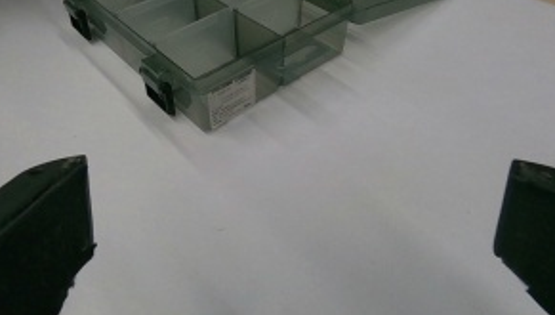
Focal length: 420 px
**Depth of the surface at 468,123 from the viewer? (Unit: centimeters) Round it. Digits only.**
26

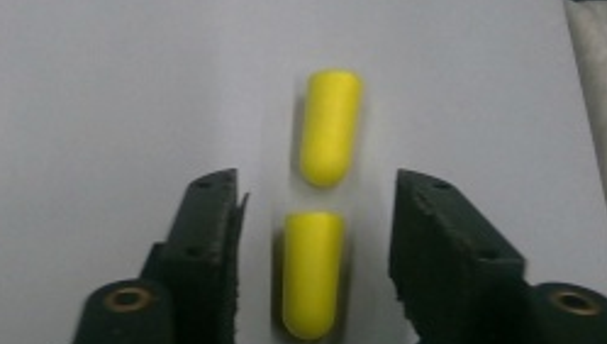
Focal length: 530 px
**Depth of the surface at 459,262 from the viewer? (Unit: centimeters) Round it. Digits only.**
7

